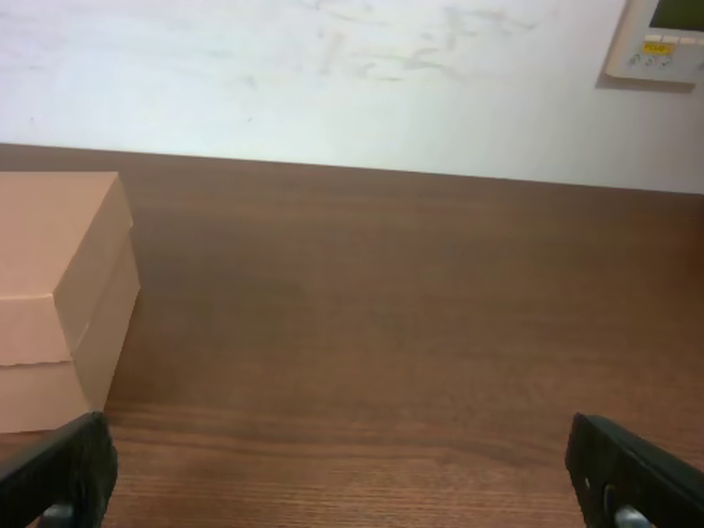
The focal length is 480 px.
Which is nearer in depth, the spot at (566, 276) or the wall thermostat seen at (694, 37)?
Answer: It's the spot at (566, 276).
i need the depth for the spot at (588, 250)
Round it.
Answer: It's 51 centimetres away.
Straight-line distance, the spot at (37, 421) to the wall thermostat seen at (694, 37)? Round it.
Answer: Just about 71 centimetres.
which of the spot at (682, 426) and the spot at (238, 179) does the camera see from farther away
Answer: Probably the spot at (238, 179).
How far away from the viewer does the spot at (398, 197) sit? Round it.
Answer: It's about 57 centimetres away.
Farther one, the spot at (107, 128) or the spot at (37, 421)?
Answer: It's the spot at (107, 128).
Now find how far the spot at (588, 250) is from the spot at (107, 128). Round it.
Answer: Best guess: 58 centimetres.
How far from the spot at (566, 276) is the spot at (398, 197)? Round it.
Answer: About 21 centimetres.
